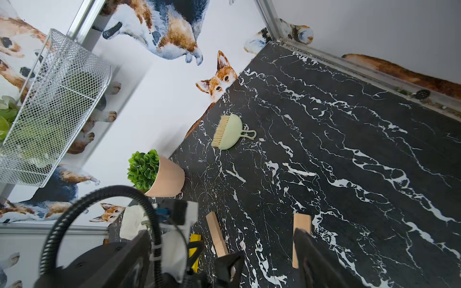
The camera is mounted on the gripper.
Query: What lateral offset do the fingertips have to make up to be aligned with the yellow block at (x=196, y=237) in centimeters?
Result: About 8.2 centimetres left, I think.
Query: how much do we shift the wrist sideways to center the fingers on the plain tan wooden block at (x=301, y=219)
Use centimeters.
Result: 15.0 centimetres right, approximately.
Query: Report the distance the yellow block at (x=196, y=237) lies ahead of the fingertips along the gripper's heading. Use centimeters.
Result: Around 24.1 centimetres forward.
Query: Teleop check — nudging the hand 30 centimetres forward, would it still be short of the plain tan wooden block at (x=301, y=219)?
Result: Nope
